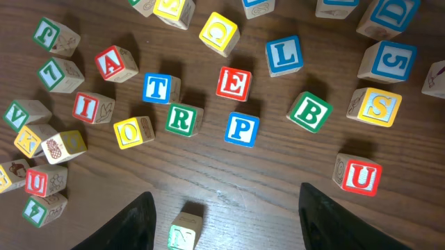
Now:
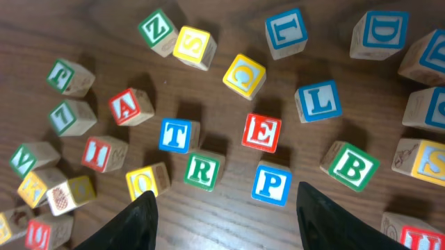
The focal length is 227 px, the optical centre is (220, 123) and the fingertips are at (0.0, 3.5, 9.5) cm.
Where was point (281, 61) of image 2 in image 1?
[254, 20]
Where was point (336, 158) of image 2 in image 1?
[297, 105]
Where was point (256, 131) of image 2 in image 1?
[229, 83]
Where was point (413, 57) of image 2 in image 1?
[367, 15]
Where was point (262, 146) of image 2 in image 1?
[234, 95]
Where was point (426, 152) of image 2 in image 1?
[371, 97]
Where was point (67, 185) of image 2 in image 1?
[60, 136]
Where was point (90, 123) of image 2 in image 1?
[78, 81]
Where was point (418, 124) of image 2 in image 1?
[367, 75]
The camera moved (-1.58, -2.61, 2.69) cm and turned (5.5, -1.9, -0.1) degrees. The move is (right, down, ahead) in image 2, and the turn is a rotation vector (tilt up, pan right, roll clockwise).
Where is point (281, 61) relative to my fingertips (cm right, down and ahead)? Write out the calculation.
Match in image 1: (254, 20)
Lens distortion: small
With the camera's turn undone = (254, 20) rotated by (-5.5, 1.9, 0.1) degrees = (260, 45)
Disparity in x = 260 - 281 = -21 px
Pixels from centre = 260 - 220 = 40 px
Depth = (focal length × move right - pixels from centre × move ahead) / disparity = (227 × (-1.58) - 40 × 2.69) / (-21) = (-358.66 - 107.6) / (-21) = -466.26 / (-21) = 22.2 cm
Right of the camera = (x - centre x) × depth / focal length = (281 - 220) × 22.2 / 227 = 6.0 cm
Down from the camera = (y - centre y) × depth / focal length = (61 - 123) × 22.2 / 227 = -6.1 cm
Offset = (right, down, depth) - fingertips = (6.0, -6.1, 22.2) - (0.0, 3.5, 9.5) = (6.0, -9.6, 12.7) cm
Between the fingers? no
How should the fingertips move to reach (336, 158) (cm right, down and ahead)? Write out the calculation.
Match in image 1: (297, 105)
Lens distortion: small
With the camera's turn undone = (297, 105) rotated by (-5.5, 1.9, 0.1) degrees = (305, 127)
Disparity in x = 305 - 336 = -31 px
Pixels from centre = 305 - 220 = 85 px
Depth = (focal length × move right - pixels from centre × move ahead) / disparity = (227 × (-1.58) - 85 × 2.69) / (-31) = (-358.66 - 228.65) / (-31) = -587.31 / (-31) = 18.9 cm
Right of the camera = (x - centre x) × depth / focal length = (336 - 220) × 18.9 / 227 = 9.7 cm
Down from the camera = (y - centre y) × depth / focal length = (158 - 123) × 18.9 / 227 = 2.9 cm
Offset = (right, down, depth) - fingertips = (9.7, 2.9, 18.9) - (0.0, 3.5, 9.5) = (9.7, -0.6, 9.4) cm
Between the fingers? no
